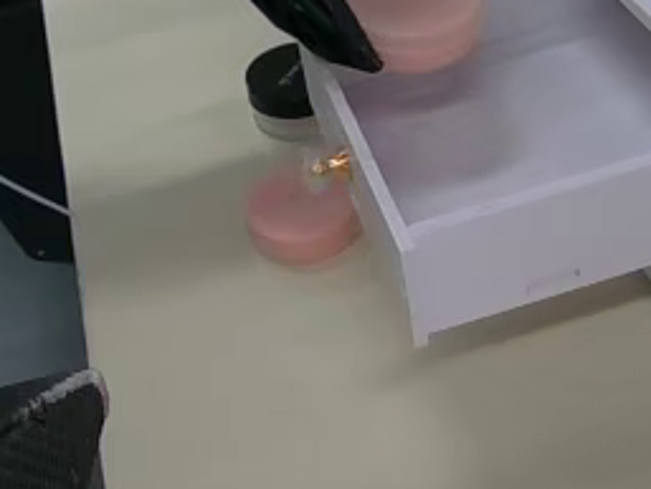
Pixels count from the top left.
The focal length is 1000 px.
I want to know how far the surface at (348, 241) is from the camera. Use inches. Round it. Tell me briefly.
The camera sees the surface at (348, 241) at a depth of 18 in.
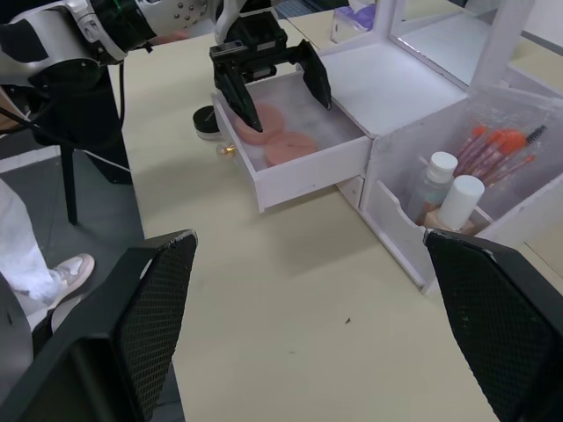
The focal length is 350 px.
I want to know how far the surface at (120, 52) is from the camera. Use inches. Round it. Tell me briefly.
The camera sees the surface at (120, 52) at a depth of 13 in.
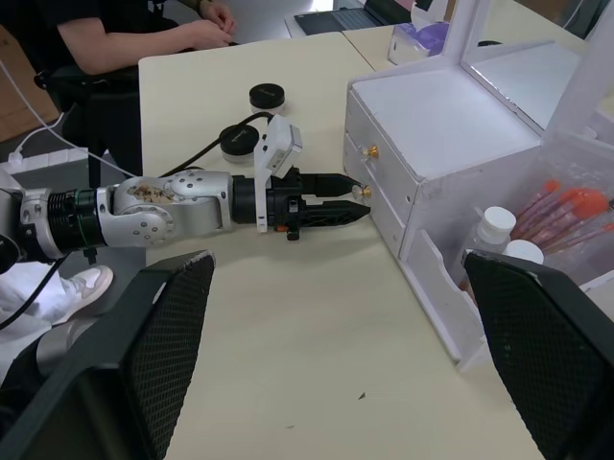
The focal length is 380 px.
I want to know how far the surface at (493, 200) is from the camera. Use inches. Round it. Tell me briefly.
The camera sees the surface at (493, 200) at a depth of 13 in.
